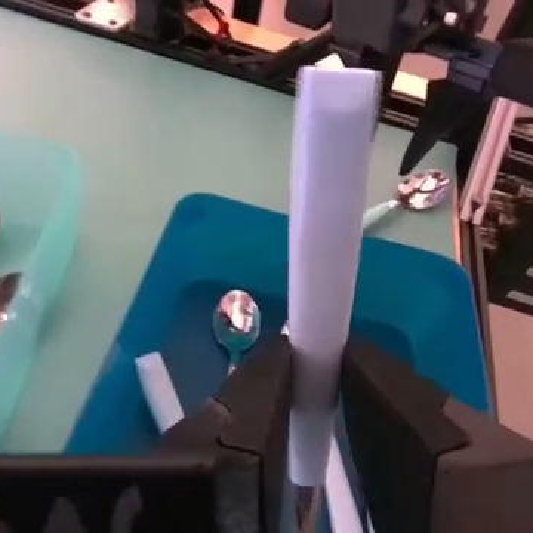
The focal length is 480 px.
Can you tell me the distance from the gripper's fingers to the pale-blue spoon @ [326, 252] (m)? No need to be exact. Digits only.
0.03
